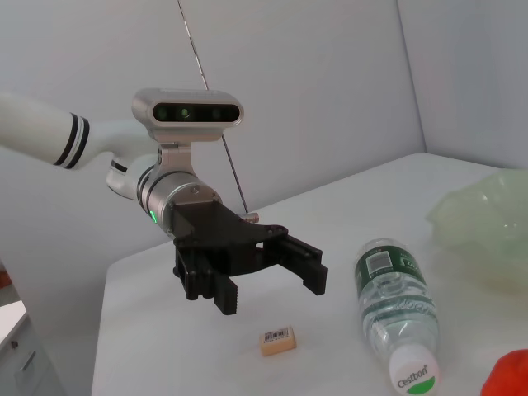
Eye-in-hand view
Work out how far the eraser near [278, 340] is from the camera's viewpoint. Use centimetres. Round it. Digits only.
45
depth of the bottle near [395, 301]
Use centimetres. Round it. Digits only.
38
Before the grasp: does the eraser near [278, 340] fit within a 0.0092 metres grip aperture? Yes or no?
No
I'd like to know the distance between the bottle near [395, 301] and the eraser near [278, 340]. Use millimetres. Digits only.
122
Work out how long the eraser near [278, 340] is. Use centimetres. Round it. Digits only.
3
